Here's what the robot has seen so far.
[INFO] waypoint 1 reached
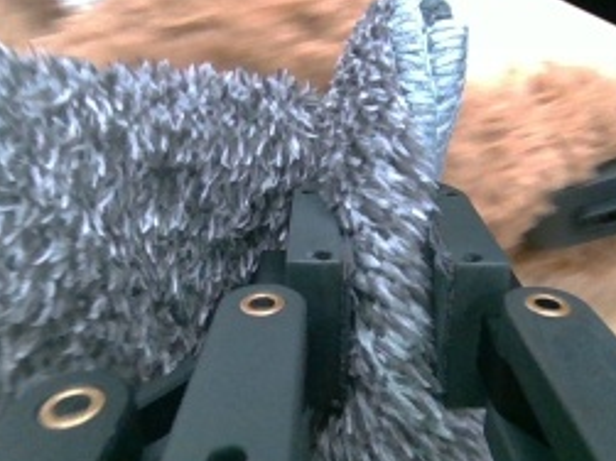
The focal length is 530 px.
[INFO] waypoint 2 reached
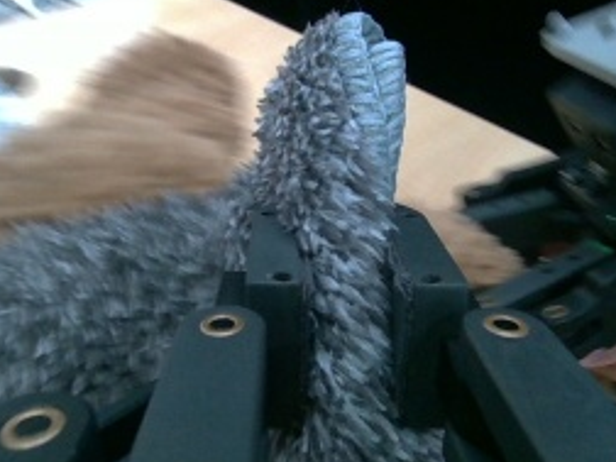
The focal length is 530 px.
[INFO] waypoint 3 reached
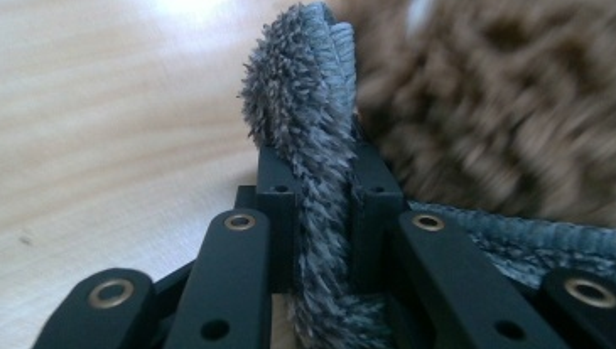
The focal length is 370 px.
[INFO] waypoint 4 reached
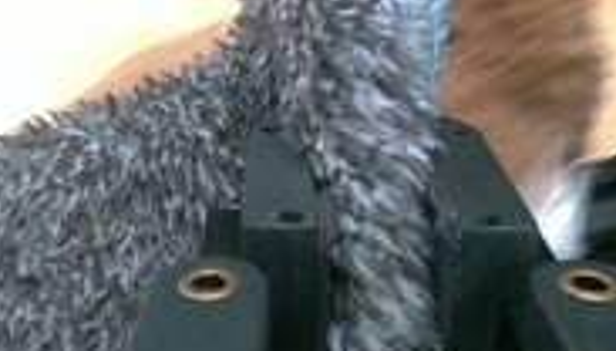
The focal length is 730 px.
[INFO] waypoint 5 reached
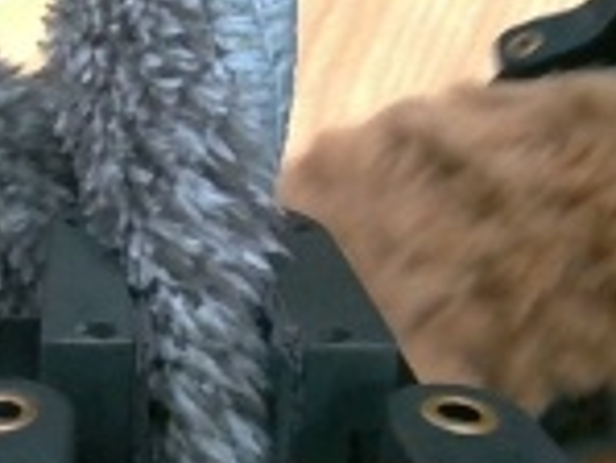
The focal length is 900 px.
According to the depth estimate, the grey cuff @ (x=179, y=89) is 105 mm from the camera.
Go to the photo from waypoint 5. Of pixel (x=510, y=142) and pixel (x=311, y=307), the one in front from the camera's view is pixel (x=311, y=307).
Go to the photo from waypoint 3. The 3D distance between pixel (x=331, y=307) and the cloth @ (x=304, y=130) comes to 44 mm.
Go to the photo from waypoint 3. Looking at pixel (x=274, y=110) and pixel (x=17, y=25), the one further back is pixel (x=17, y=25).
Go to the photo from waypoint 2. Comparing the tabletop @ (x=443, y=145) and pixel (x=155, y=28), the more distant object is pixel (x=155, y=28).
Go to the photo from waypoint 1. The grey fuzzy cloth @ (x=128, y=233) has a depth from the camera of 108 mm.
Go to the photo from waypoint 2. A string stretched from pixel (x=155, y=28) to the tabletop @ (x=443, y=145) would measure 279 mm.
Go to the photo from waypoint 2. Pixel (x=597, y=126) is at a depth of 162 mm.
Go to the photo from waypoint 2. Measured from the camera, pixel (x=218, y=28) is 497 mm away.
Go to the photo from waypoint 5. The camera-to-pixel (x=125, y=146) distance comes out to 103 mm.
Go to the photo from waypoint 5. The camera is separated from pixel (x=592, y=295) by 148 mm.
